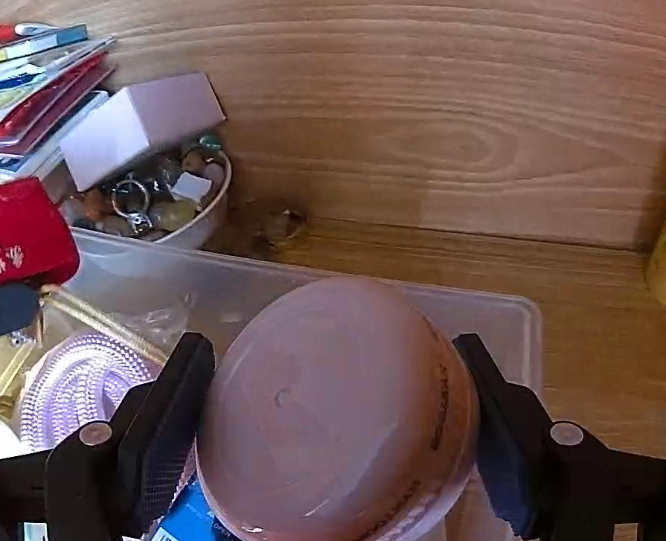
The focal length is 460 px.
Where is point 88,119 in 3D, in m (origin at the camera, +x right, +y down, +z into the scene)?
(-0.129, -0.077, 0.209)

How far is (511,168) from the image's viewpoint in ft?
0.800

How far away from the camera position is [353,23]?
8.21 inches

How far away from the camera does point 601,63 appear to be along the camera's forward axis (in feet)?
0.603

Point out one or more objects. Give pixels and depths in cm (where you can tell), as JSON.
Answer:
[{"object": "clear bin", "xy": [514, 331]}, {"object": "pink jar", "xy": [328, 405], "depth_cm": 8.2}]

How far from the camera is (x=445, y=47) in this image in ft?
0.672

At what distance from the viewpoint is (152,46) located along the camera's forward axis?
0.243 m

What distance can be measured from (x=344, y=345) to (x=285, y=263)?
0.197 metres

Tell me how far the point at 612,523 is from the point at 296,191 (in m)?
0.267

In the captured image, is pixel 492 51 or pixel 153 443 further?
pixel 492 51

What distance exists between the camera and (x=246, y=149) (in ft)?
0.925

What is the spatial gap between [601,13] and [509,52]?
53 mm

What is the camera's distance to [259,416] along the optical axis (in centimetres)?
9.0

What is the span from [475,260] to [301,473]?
215 mm

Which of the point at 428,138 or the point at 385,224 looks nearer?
the point at 428,138

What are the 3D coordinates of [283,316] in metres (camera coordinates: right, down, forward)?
(-0.011, 0.010, 0.103)

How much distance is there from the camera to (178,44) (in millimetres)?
240

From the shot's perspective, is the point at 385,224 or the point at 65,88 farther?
the point at 385,224
